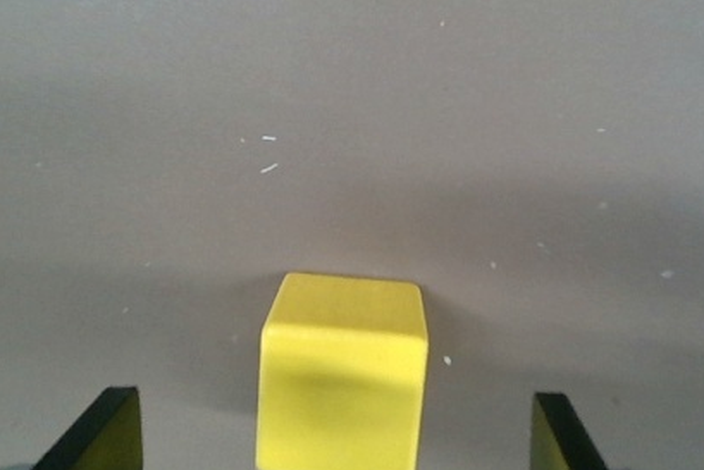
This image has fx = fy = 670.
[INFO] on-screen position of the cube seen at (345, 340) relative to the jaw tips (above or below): above
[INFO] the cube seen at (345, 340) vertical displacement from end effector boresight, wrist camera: up: 0.004 m
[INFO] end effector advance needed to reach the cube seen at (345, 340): 0.035 m
